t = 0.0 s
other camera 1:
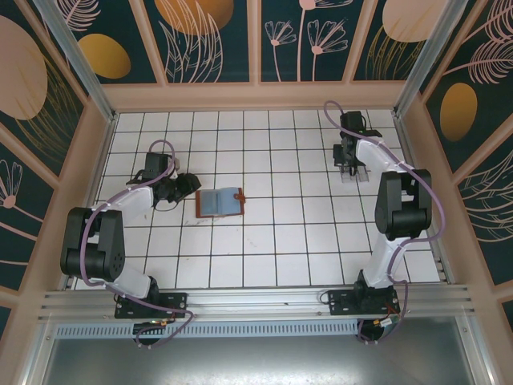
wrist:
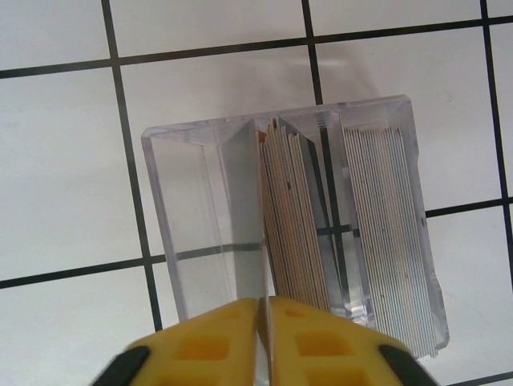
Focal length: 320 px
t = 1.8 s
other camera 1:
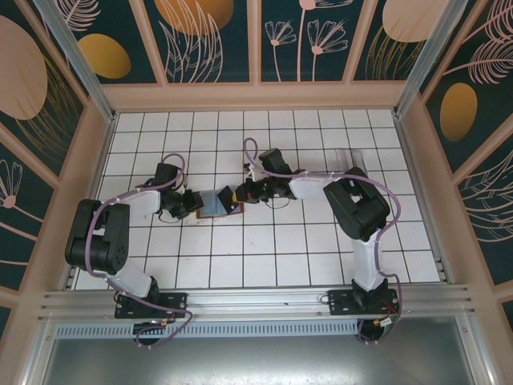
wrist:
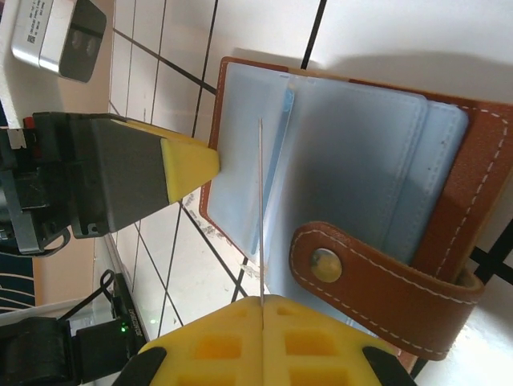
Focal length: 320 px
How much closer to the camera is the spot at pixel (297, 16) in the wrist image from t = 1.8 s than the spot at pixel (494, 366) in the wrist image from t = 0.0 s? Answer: 3.7 cm.
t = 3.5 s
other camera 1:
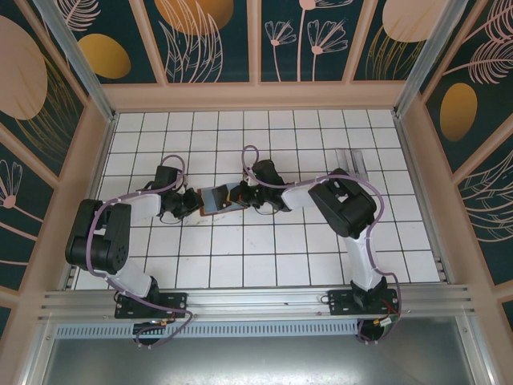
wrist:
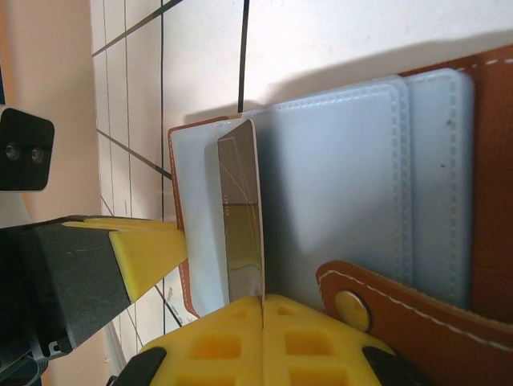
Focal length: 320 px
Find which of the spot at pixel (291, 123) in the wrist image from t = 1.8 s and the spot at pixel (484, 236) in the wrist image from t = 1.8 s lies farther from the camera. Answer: The spot at pixel (291, 123) in the wrist image from t = 1.8 s.
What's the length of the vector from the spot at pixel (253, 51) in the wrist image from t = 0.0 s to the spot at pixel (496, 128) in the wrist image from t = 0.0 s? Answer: Approximately 14.3 cm.
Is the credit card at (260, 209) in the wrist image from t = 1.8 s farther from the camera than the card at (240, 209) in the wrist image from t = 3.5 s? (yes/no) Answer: Yes.
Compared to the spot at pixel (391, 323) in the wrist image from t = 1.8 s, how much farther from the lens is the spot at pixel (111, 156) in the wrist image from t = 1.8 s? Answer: Approximately 8.2 cm.
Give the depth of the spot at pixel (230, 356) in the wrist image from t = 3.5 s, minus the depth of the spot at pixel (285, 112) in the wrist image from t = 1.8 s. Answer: -6.6 cm.
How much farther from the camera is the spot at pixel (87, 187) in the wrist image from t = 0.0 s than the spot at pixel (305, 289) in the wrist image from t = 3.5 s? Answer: 6.2 cm.
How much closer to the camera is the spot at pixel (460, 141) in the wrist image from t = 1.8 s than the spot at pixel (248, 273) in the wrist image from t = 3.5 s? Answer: 2.1 cm.
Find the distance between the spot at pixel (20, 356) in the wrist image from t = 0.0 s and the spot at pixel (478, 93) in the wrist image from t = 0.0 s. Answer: Approximately 27.8 cm.
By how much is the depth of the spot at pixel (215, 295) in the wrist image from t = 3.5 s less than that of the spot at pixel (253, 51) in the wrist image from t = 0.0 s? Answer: 2.3 cm.
